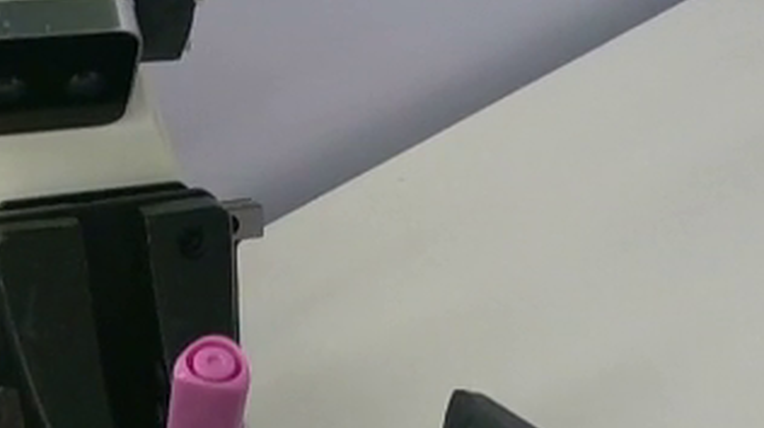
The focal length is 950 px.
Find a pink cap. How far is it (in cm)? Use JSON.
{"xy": [209, 397], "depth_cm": 15.3}
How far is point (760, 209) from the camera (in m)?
0.654
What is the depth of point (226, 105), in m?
0.780
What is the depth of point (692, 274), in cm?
63.7
